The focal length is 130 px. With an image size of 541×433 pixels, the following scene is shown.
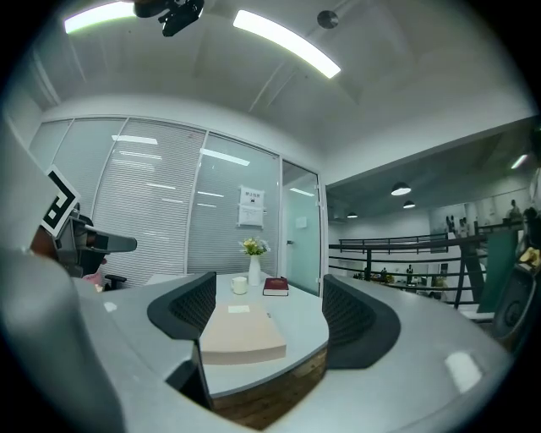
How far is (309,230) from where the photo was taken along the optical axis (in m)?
2.220

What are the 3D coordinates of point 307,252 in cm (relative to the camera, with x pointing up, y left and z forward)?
(-71.5, -69.1, 220.5)

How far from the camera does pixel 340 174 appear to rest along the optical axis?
201.3cm

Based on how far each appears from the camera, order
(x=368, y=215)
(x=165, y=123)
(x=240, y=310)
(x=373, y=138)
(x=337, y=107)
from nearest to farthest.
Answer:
(x=240, y=310) → (x=165, y=123) → (x=373, y=138) → (x=337, y=107) → (x=368, y=215)

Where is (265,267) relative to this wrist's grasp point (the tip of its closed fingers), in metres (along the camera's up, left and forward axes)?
(-0.609, 0.041, 1.368)

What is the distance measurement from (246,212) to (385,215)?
5405 millimetres

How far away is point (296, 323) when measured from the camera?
0.425 m

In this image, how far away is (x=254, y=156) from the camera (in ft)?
5.321

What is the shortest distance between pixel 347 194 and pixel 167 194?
212.45 inches

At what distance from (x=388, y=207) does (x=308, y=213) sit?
164.33 inches

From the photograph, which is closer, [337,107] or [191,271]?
[191,271]

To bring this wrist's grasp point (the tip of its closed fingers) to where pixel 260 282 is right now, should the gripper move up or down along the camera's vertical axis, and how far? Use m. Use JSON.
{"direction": "down", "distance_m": 0.490}

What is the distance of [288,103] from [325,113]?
2.358ft

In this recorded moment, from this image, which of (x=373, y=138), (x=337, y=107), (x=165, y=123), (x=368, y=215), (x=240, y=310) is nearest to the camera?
(x=240, y=310)

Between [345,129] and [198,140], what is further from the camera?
[345,129]

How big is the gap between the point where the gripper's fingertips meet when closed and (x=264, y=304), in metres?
0.657

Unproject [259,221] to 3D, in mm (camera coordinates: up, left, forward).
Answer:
(-108, 118, 1511)

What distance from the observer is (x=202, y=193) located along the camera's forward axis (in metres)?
1.245

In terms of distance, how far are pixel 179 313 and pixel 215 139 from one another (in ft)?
5.721

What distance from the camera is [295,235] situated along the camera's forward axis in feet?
8.231

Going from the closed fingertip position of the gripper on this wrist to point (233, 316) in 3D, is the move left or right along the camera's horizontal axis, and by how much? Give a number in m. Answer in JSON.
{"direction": "left", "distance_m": 0.122}

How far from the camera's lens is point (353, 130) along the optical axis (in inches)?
69.72

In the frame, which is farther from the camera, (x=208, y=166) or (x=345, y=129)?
(x=345, y=129)

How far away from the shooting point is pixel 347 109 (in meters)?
1.740

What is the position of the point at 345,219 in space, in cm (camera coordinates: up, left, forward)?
(-29.0, -336.5, 515.6)

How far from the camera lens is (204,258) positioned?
1167 millimetres

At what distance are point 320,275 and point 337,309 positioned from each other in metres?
2.262
